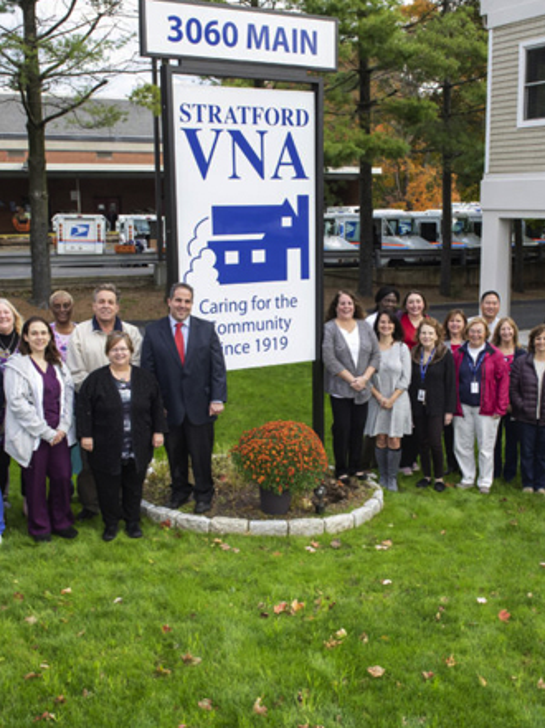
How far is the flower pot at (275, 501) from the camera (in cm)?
709.0
